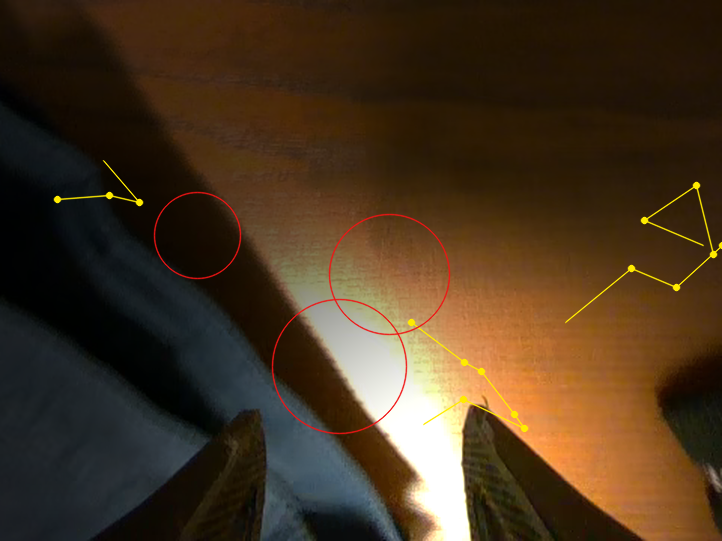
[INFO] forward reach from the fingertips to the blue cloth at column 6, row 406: 5.2 centimeters
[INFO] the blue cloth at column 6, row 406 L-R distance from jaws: left 11.6 centimeters
